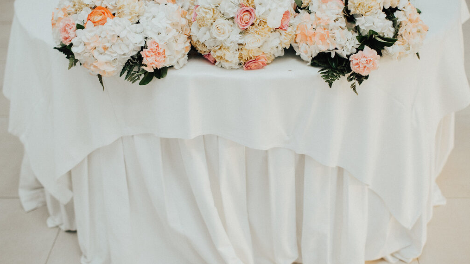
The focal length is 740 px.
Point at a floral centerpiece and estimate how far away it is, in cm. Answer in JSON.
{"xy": [123, 25], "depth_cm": 203.8}
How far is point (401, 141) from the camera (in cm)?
221.9
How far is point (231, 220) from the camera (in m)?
2.34
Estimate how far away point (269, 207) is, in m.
2.35
